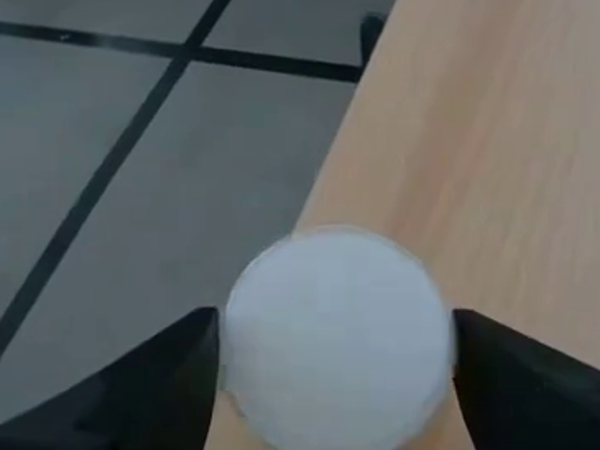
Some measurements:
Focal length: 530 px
[INFO] the point at 263,155 z-depth: 1.5 metres
[INFO] the point at 22,48 depth estimate: 2.1 metres
[INFO] distance camera to the point at 207,206: 1.5 metres
